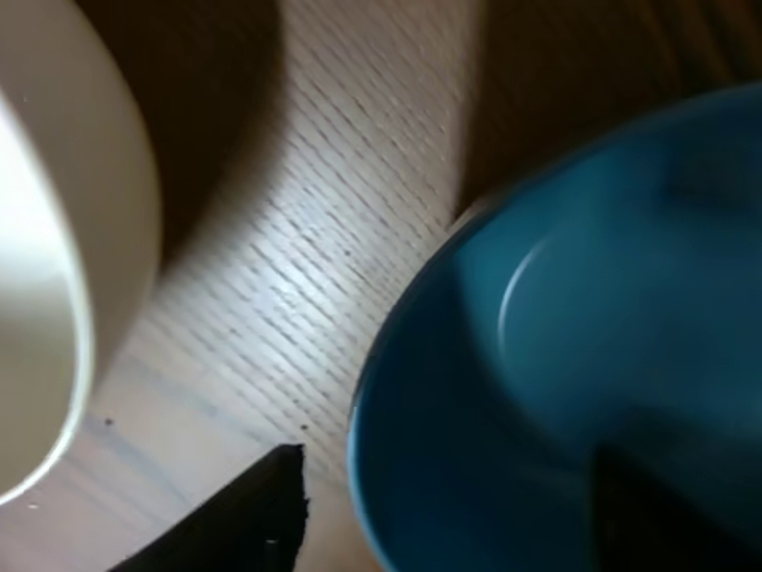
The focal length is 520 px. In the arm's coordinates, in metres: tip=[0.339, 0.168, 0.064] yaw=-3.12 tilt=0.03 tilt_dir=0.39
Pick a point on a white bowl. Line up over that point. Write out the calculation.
White bowl: at (11, 332)
Going straight down, the gripper lands at: (437, 322)
Offset right in the picture ≈ -0.147 m
Offset up in the picture ≈ -0.022 m
Picture right, in the arm's axes = (cos(yaw), sin(yaw)) = (cos(-3.12), sin(-3.12)) = (-1.000, -0.022)
Picture up, in the arm's axes = (-sin(yaw), cos(yaw)) = (0.022, -1.000)
Move = offset right × picture right + offset up × picture up = -0.147 × (-1.000, -0.022) + (-0.022) × (0.022, -1.000) = (0.147, 0.025) m
Target = tip + move = (0.339, 0.168) + (0.147, 0.025) = (0.486, 0.193) m
Length of the move = √(0.147² + 0.025²) = 0.149 m
Lined up to begin with (within 0.02 m)? 0.149 ≥ 0.02, so no
